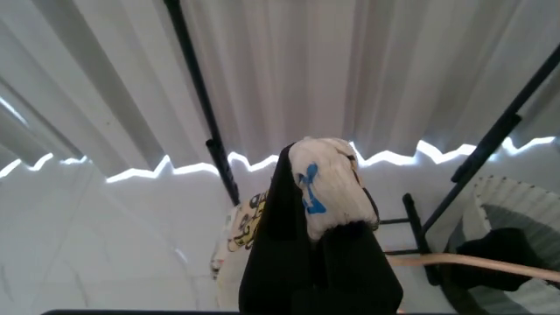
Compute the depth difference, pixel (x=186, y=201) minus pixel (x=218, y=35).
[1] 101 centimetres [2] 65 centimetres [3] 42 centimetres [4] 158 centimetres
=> 3
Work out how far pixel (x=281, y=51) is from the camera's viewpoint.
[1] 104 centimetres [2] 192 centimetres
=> 1
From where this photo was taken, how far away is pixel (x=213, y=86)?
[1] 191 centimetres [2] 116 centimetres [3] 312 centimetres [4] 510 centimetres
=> 2
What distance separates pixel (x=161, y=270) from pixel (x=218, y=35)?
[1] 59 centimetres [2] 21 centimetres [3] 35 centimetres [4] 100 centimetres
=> 4
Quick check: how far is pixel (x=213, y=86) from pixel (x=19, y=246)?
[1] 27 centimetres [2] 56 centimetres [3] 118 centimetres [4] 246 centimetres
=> 3
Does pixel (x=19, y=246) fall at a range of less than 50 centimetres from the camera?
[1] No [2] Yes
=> 1
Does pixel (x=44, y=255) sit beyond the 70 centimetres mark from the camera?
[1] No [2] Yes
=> 2
